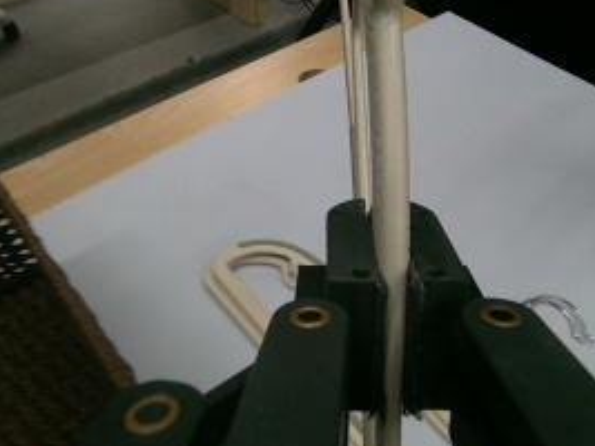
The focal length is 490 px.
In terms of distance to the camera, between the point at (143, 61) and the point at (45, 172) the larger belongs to the point at (143, 61).
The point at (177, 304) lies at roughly 15 inches from the camera.
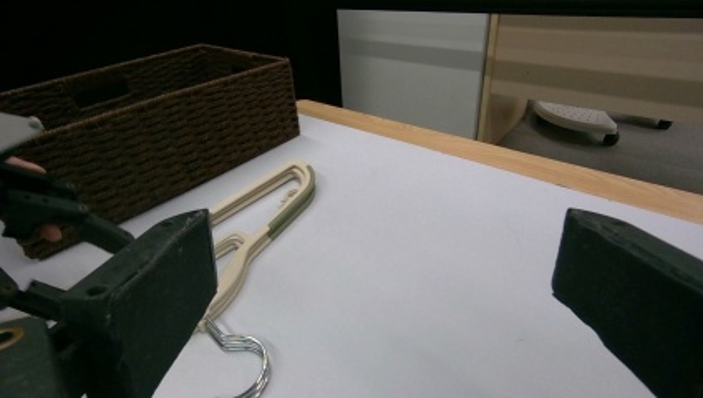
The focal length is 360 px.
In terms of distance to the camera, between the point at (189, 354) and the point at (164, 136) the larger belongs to the point at (164, 136).
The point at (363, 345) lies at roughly 11 inches from the camera.
